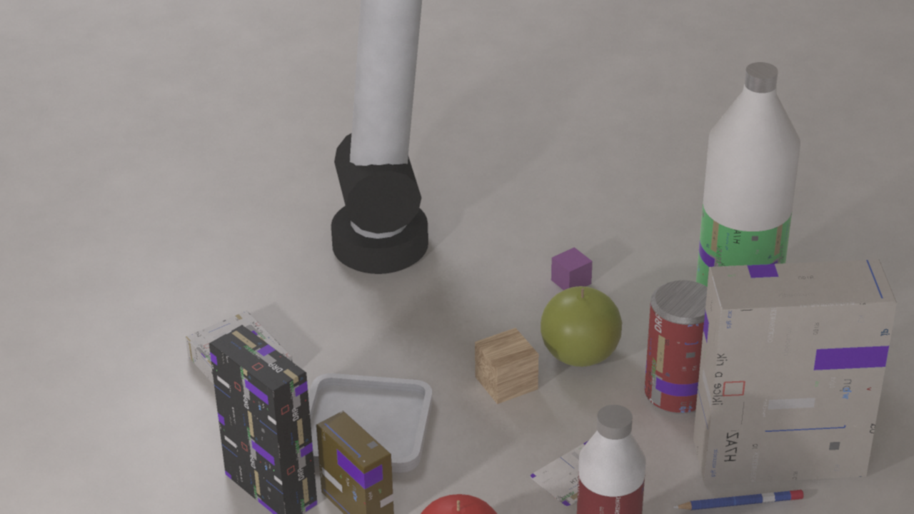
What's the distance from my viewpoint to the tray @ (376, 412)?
Around 1.76 m

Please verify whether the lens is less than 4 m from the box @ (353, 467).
Yes

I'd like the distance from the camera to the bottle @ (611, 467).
Around 1.52 m

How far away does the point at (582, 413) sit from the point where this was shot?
Around 1.76 m

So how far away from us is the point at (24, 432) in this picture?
Around 1.75 m

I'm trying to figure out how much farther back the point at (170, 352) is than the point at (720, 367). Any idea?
Around 0.25 m

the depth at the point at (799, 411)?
Around 1.63 m

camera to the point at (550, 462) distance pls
Around 1.71 m

